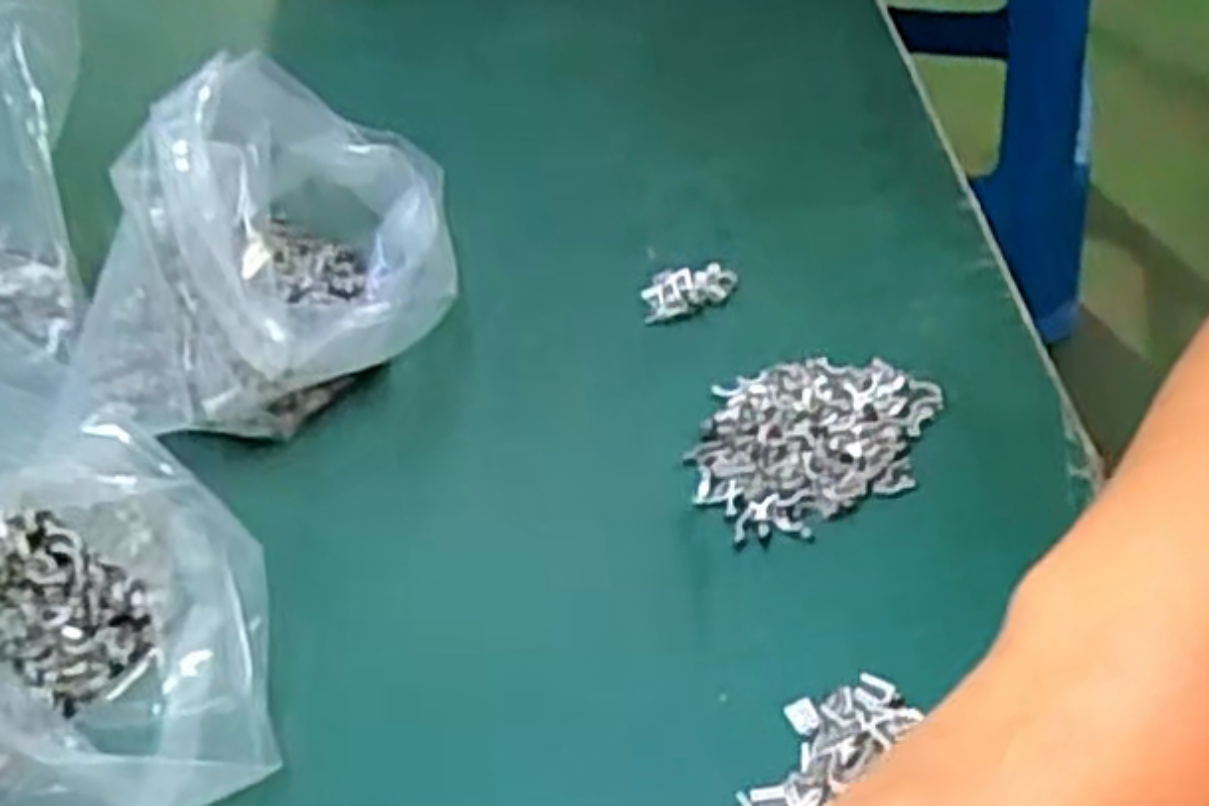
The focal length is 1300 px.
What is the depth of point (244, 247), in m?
0.341
